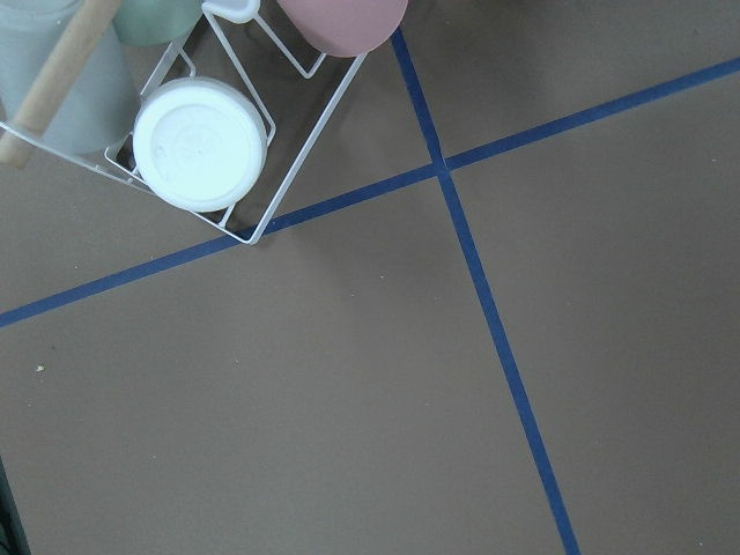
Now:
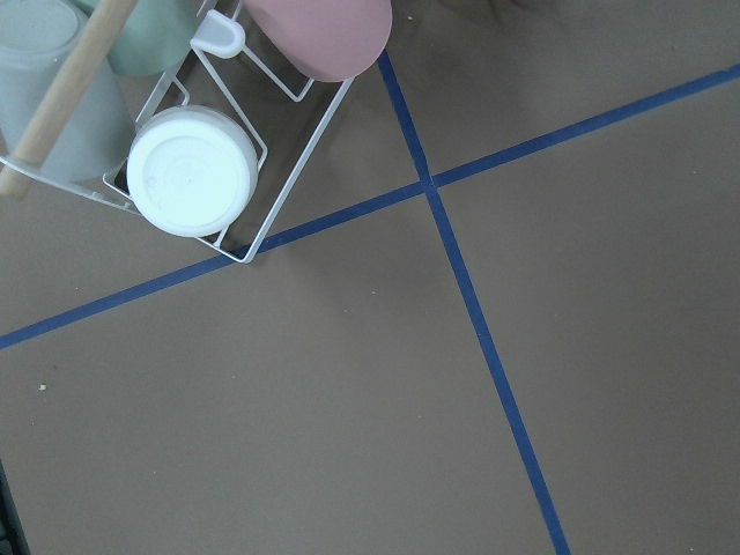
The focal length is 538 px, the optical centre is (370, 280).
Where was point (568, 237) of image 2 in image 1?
[583, 224]
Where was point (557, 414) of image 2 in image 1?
[568, 405]
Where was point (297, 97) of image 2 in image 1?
[308, 73]
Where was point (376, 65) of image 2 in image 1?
[389, 42]
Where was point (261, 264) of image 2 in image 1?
[267, 246]
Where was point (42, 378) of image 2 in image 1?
[40, 359]
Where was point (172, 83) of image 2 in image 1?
[179, 56]
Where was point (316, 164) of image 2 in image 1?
[325, 144]
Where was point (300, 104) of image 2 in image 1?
[310, 81]
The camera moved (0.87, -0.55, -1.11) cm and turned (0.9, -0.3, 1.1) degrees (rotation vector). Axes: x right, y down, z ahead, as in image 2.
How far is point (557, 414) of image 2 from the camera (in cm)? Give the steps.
Same point in image 1: (568, 405)
Lens distortion: small
Corrected for the turn = (568, 405) rotated by (-0.9, 0.3, -1.1) degrees = (574, 410)
Shift in x = 574 − 557 = 17 px
Pixels from centre = 574 − 370 = 204 px
Depth = (focal length × move right − pixels from centre × move ahead) / shift = (538 × 0.87 − 204 × (-1.11)) / 17 = (468.06 − (-226.44)) / 17 = 694.5 / 17 = 40.9 cm
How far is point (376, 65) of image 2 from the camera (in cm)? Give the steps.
Same point in image 1: (389, 42)
Lens distortion: small
Corrected for the turn = (389, 42) rotated by (-0.9, 0.3, -1.1) degrees = (387, 52)
Shift in y = 52 − 65 = -13 px
Pixels from centre = 52 − 280 = -228 px
Depth = (focal length × move down − pixels from centre × move ahead) / shift = (538 × (-0.55) − (-228) × (-1.11)) / (-13) = (-295.9 − 253.08) / (-13) = -548.98 / (-13) = 42.2 cm
